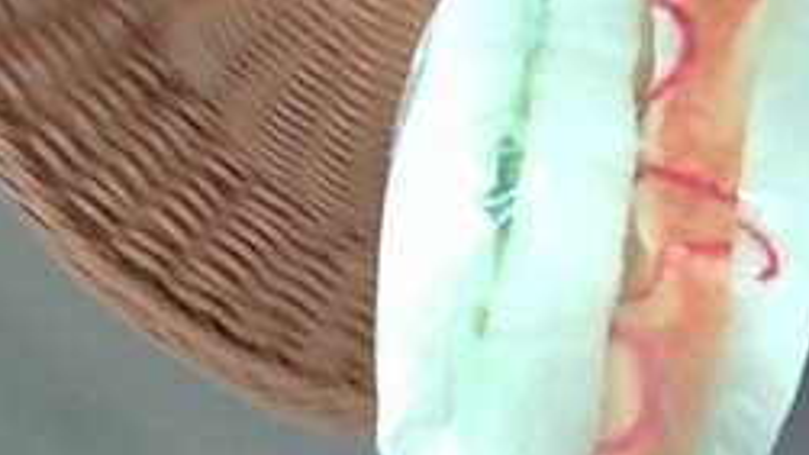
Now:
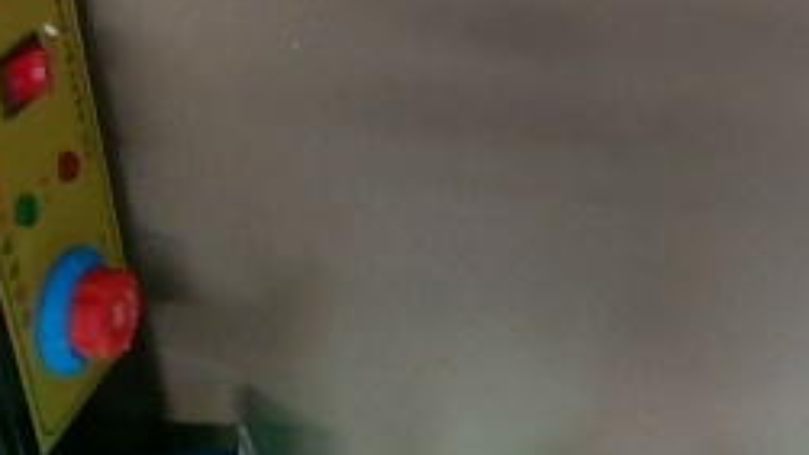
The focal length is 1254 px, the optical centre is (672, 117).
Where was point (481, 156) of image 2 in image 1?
out of view
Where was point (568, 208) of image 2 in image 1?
out of view
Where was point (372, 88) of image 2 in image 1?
out of view
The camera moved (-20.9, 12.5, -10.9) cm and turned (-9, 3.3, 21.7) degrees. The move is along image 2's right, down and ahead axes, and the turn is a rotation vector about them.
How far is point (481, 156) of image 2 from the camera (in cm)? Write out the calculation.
In image 1: out of view, so can't triangulate
Depth ≈ 59.2 cm
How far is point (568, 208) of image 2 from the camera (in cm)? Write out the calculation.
In image 1: out of view, so can't triangulate
Depth ≈ 60.2 cm
